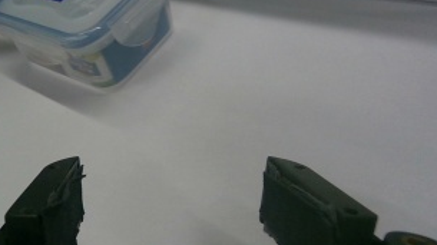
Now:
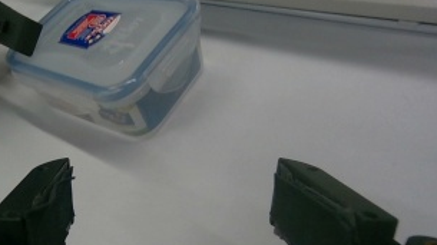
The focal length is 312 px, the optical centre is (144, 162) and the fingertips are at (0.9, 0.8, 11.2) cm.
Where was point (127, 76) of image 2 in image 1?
[92, 24]
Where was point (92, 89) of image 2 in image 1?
[59, 35]
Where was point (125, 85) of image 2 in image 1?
[90, 32]
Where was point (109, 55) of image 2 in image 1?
[79, 6]
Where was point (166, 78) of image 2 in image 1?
[131, 30]
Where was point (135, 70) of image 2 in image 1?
[100, 20]
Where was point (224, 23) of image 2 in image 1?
out of view
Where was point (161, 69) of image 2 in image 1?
[124, 21]
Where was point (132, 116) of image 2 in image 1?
[98, 66]
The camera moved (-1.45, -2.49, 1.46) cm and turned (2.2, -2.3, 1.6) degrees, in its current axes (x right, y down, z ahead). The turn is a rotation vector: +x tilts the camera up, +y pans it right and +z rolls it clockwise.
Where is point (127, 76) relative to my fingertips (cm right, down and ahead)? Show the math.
In image 1: (92, 24)
Lens distortion: small
Corrected for the turn = (92, 24) rotated by (-2.2, 2.3, -1.6) degrees = (102, 40)
Disparity in y = 40 - 76 = -36 px
Pixels from centre = 40 - 162 = -122 px
Depth = (focal length * move down - pixels from centre * move ahead) / disparity = (312 * (-2.49) - (-122) * 1.46) / (-36) = (-776.88 - (-178.12)) / (-36) = -598.76 / (-36) = 16.6 cm
Right of the camera = (x - centre x) * depth / focal length = (127 - 144) * 16.6 / 312 = -0.9 cm
Down from the camera = (y - centre y) * depth / focal length = (76 - 162) * 16.6 / 312 = -4.6 cm
Offset = (right, down, depth) - fingertips = (-0.9, -4.6, 16.6) - (0.9, 0.8, 11.2) = (-1.8, -5.4, 5.4) cm
Between the fingers? no
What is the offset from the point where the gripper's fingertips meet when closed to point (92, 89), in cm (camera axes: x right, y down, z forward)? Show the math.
In image 1: (59, 35)
Lens distortion: small
Corrected for the turn = (59, 35) rotated by (-2.2, 2.3, -1.6) degrees = (70, 52)
Disparity in y = 52 - 89 = -37 px
Pixels from centre = 52 - 162 = -110 px
Depth = (focal length * move down - pixels from centre * move ahead) / disparity = (312 * (-2.49) - (-110) * 1.46) / (-37) = (-776.88 - (-160.6)) / (-37) = -616.28 / (-37) = 16.7 cm
Right of the camera = (x - centre x) * depth / focal length = (92 - 144) * 16.7 / 312 = -2.8 cm
Down from the camera = (y - centre y) * depth / focal length = (89 - 162) * 16.7 / 312 = -3.9 cm
Offset = (right, down, depth) - fingertips = (-2.8, -3.9, 16.7) - (0.9, 0.8, 11.2) = (-3.7, -4.7, 5.5) cm
Between the fingers? no
